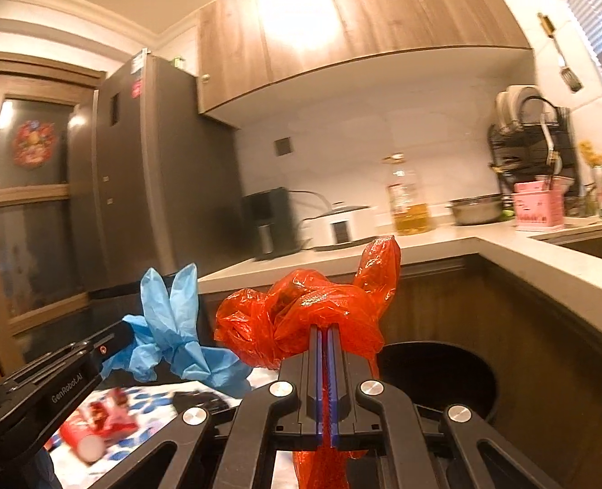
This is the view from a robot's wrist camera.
What's the depth of the crumpled red bag at <311, 313> in this frame?
approx. 12.2 cm
Figure out whether pixel <146, 191> or the black bin at <438, 377> is nearer the camera.
the black bin at <438, 377>
How far is pixel <418, 87> from me, looking through this camera?
approx. 116.1 cm
Taking depth into account, what's the distance between the crumpled red bag at <311, 313> and the black bin at <438, 377>?
approx. 32.6 cm
Pixel <143, 424> from pixel <355, 227>, distance?
approx. 91.8 cm
depth of pixel <358, 48>
approx. 89.8 cm
